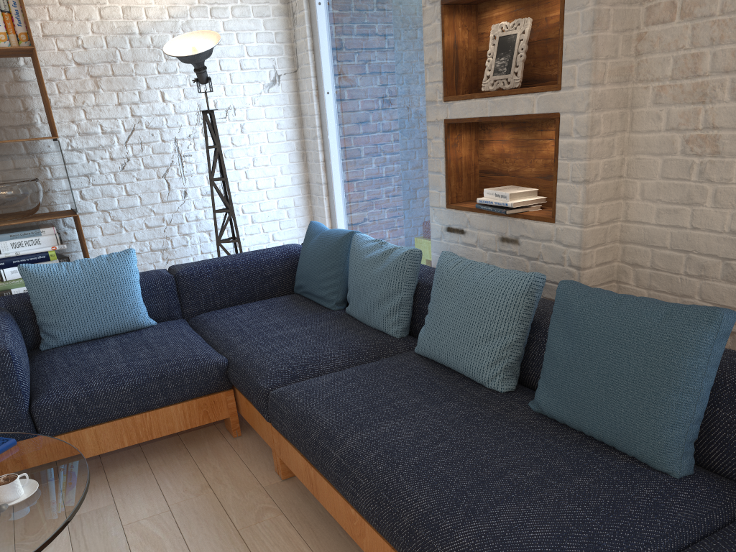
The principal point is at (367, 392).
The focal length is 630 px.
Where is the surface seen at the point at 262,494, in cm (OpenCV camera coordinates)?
(-41, 39, 243)

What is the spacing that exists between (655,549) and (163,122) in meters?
3.78

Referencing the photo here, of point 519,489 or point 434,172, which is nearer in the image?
point 519,489

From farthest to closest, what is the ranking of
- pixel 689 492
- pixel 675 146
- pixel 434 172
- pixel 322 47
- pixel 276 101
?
pixel 276 101, pixel 322 47, pixel 434 172, pixel 675 146, pixel 689 492

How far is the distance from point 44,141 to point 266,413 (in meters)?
2.48

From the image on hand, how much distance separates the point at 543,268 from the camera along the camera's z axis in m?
2.40

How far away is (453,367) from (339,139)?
2.51 meters

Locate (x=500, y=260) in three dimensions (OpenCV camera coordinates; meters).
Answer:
(0.55, -0.55, 2.61)

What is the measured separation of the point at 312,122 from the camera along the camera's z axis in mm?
4204

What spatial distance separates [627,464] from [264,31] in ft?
12.3

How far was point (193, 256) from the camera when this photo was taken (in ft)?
14.1

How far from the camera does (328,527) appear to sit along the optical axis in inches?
86.6

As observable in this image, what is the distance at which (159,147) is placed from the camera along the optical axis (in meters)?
3.97

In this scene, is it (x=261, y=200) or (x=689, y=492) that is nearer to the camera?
(x=689, y=492)

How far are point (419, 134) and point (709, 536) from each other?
8.59 ft

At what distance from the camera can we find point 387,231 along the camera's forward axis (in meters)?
3.90

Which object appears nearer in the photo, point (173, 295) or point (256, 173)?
point (173, 295)

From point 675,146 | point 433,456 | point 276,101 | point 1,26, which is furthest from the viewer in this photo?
point 276,101

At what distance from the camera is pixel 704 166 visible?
6.32ft

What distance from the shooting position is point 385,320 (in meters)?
2.72

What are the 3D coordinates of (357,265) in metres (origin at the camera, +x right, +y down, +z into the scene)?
(-0.05, -0.59, 2.90)

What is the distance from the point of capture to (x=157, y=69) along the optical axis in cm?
382

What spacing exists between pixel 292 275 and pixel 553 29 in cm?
182
